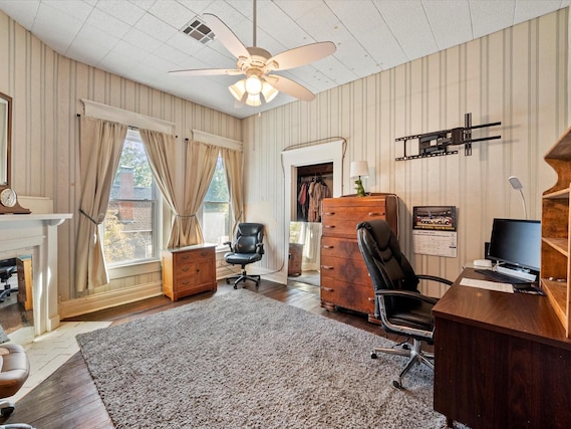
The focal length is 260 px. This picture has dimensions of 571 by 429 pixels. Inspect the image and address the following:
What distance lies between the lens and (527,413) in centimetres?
122

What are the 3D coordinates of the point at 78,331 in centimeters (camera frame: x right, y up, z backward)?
(-216, -121, -259)

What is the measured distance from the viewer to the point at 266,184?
4.67 m

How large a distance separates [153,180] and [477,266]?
13.3 ft

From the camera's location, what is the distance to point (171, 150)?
3.84 meters

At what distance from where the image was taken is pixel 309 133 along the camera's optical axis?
161 inches

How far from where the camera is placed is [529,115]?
2.50 m

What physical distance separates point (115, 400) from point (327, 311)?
229cm

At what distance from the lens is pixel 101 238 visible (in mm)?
3190

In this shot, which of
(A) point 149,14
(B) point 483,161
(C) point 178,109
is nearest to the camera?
(A) point 149,14

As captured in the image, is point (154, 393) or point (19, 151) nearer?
point (154, 393)

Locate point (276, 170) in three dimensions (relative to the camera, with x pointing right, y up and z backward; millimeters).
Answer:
(-169, 781, -4516)

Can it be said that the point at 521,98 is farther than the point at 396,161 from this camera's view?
No

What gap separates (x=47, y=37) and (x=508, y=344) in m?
4.44

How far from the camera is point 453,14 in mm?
2371

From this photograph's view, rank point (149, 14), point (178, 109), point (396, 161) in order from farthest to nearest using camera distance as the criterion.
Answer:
point (178, 109), point (396, 161), point (149, 14)

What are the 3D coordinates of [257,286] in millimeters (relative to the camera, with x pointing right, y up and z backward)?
(-473, -1193, -4209)

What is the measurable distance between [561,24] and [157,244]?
5.10 m

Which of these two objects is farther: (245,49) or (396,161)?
(396,161)

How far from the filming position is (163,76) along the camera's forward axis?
132 inches

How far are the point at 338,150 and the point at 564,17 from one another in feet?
7.65

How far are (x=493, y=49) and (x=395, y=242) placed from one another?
2232 millimetres

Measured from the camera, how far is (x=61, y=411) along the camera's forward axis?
5.13ft
